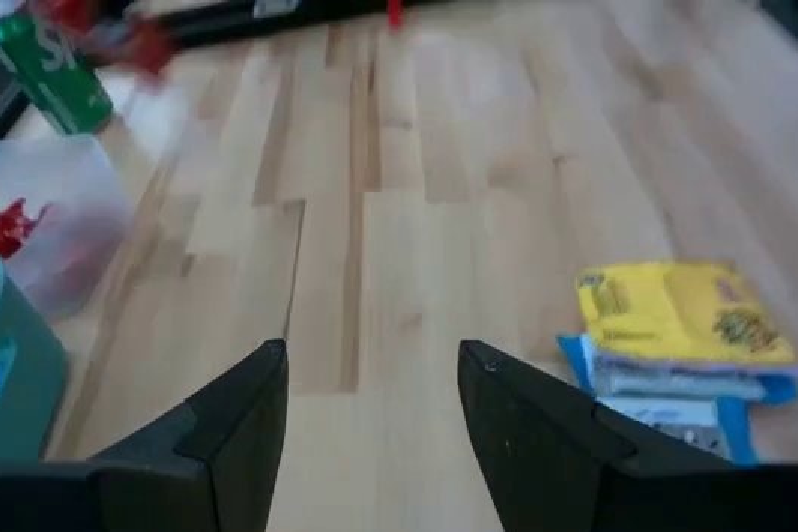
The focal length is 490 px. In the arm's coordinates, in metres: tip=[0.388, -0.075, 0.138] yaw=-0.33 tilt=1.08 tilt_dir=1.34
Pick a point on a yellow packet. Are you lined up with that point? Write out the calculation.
Yellow packet: at (675, 313)
Going straight down, the gripper lands at: (414, 527)
Gap right in the picture ≈ 0.138 m
Gap up in the picture ≈ 0.084 m
Picture right, in the arm's axes = (cos(yaw), sin(yaw)) = (cos(-0.33), sin(-0.33)) = (0.946, -0.324)
Picture up, in the arm's axes = (-sin(yaw), cos(yaw)) = (0.324, 0.946)
Move = gap right × picture right + gap up × picture up = 0.138 × (0.946, -0.324) + 0.084 × (0.324, 0.946) = (0.158, 0.035) m
New position = tip + move = (0.388, -0.075) + (0.158, 0.035) = (0.546, -0.040) m
Distance to move = √(0.158² + 0.035²) = 0.162 m
Lined up (within 0.02 m)? 0.162 ≥ 0.02, so no
